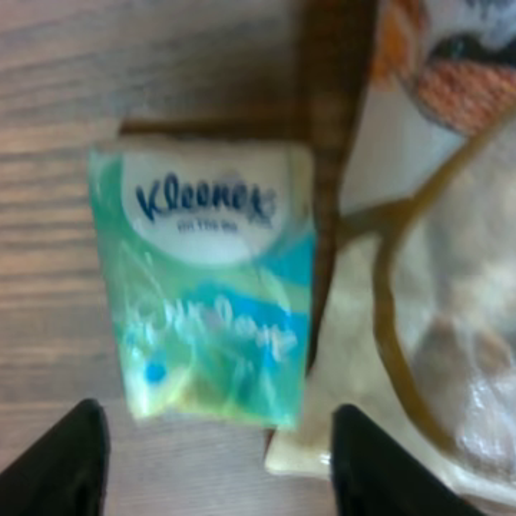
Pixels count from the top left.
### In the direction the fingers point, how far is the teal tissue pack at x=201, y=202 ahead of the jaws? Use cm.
2.4

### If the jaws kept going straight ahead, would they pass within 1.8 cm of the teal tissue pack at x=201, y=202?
no

